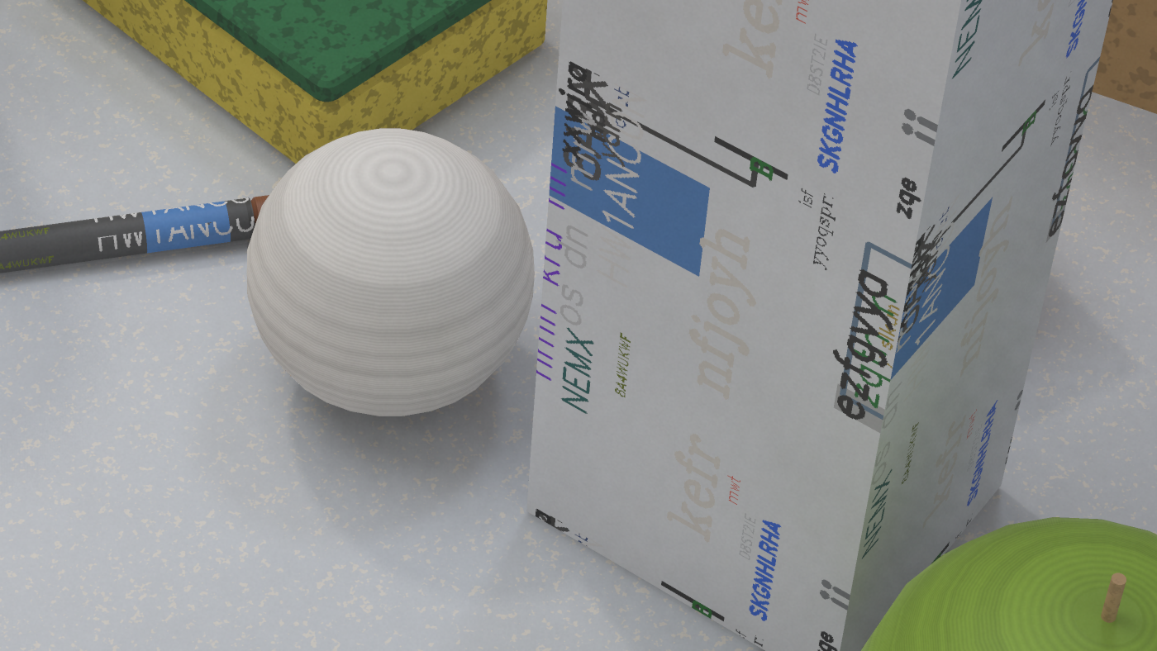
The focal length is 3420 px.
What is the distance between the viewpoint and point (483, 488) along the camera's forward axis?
676 millimetres

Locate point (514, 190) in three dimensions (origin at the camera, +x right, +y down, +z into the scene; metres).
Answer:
(-0.014, -0.029, 0.732)

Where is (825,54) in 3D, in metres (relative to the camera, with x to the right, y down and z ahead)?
(0.039, -0.043, 0.542)

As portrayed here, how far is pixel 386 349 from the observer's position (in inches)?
25.63

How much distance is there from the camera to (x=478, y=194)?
0.659 m

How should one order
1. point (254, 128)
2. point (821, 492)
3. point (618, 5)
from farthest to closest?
point (254, 128) > point (821, 492) > point (618, 5)

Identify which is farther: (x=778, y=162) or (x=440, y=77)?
(x=440, y=77)

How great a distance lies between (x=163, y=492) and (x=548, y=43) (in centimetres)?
15.3

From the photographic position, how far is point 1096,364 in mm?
708

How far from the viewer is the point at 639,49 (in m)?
0.568

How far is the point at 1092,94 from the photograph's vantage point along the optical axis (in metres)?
0.762

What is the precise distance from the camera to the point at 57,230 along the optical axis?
0.705m

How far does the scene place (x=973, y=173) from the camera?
56.5 cm

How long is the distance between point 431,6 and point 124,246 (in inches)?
3.26

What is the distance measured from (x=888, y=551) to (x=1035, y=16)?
12.3 cm

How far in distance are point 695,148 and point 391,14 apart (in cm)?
16.3

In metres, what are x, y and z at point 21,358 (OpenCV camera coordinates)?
(-0.113, 0.007, 0.692)

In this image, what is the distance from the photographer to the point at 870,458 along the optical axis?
597mm

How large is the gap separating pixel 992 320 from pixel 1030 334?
1.14 inches

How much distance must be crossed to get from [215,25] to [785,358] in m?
0.187

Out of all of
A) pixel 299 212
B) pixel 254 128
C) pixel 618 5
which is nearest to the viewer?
pixel 618 5

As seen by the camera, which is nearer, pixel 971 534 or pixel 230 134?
pixel 971 534
